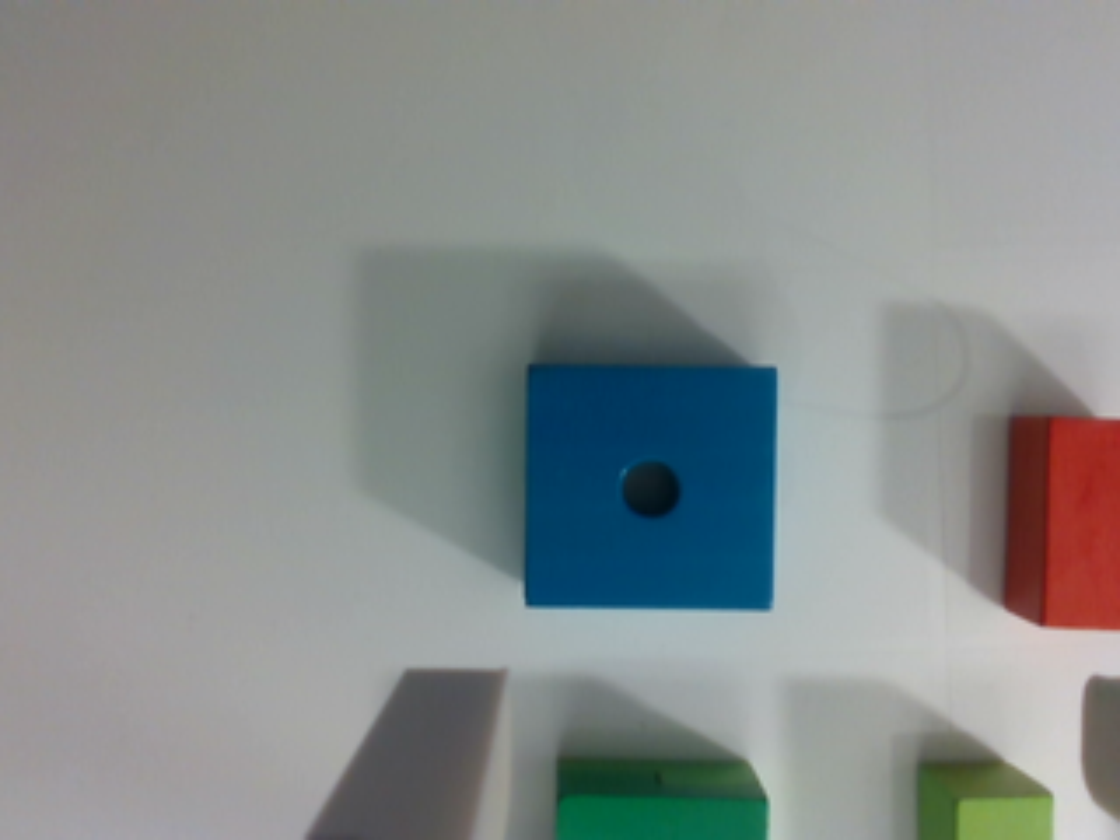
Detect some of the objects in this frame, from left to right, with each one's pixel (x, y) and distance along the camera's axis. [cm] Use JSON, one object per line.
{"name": "green block", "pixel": [600, 799], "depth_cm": 30.3}
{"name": "blue block", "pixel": [649, 488], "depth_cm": 31.2}
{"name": "lime green block", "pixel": [953, 799], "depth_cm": 30.7}
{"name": "red block", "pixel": [1062, 565], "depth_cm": 30.1}

